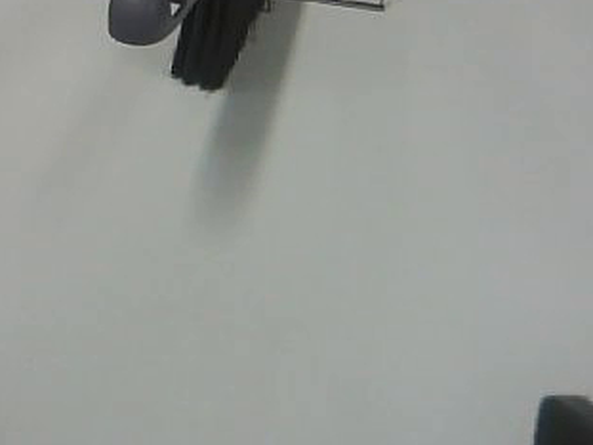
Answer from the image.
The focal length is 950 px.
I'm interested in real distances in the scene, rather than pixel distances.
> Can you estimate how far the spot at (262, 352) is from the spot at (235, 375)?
1.8 cm
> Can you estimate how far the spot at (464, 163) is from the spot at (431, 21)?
13.5 cm
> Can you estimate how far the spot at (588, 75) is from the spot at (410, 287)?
21.8 cm
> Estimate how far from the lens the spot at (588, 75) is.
60.6 cm
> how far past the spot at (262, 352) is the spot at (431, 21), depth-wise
19.4 cm
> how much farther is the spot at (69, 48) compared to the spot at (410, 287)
10.6 cm
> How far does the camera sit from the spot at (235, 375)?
42.8 cm
